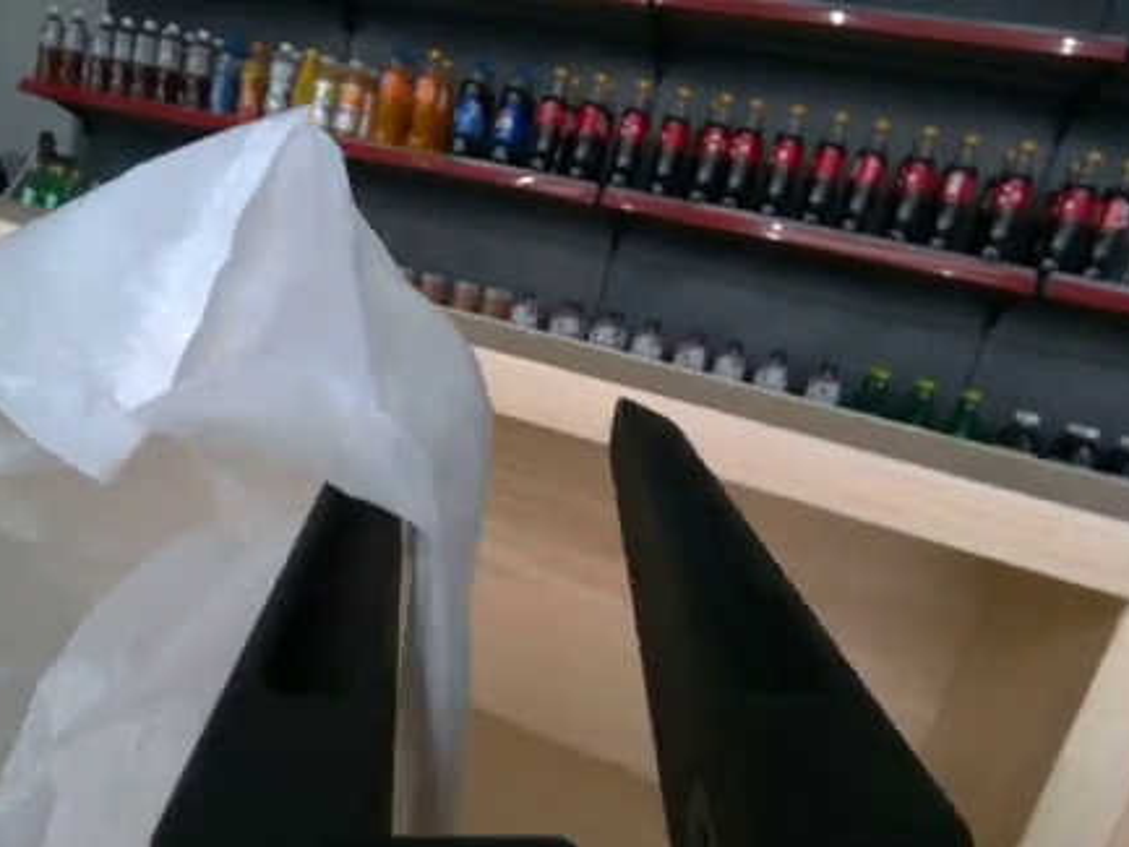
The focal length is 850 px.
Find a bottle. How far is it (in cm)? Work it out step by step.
Pixel: (955, 212)
Edges: (948, 249), (969, 134)
Size in the image = √((969 − 948)² + (249 − 134)²) = 117 px
Real size ≈ 22.2 cm
Depth = focal length × real size / size in the image = 850 × 22.2 / 117 = 161.3 cm
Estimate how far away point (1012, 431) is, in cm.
161.0
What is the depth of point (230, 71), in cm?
187.3
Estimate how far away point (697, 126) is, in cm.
173.8
